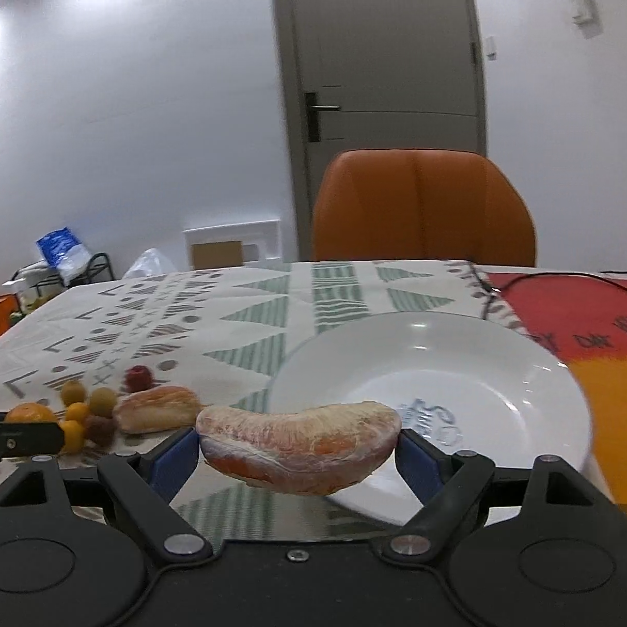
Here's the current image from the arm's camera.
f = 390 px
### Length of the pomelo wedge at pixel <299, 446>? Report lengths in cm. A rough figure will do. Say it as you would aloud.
seven centimetres

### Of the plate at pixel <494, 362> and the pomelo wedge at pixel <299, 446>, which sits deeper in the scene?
the plate

